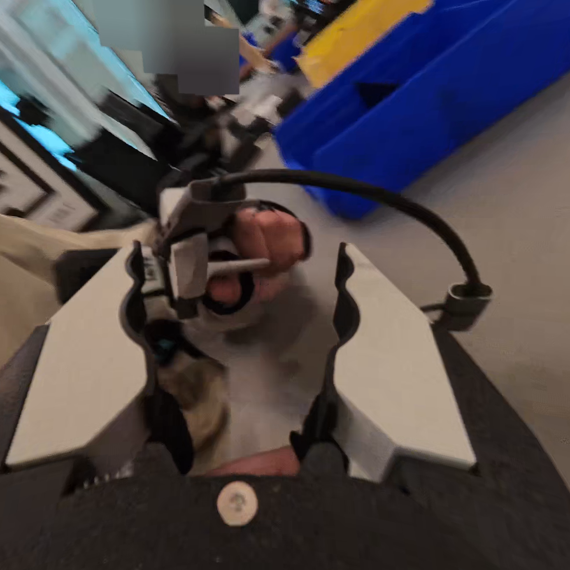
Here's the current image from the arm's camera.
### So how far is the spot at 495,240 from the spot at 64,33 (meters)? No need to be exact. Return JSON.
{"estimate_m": 5.73}

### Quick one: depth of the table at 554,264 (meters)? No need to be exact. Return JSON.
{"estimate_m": 0.25}

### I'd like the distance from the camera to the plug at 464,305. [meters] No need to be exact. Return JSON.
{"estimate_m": 0.16}

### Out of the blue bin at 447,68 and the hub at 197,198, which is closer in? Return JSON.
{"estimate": "hub"}

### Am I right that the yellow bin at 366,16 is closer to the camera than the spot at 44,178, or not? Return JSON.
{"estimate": false}

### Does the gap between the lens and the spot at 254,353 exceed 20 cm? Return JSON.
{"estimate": true}

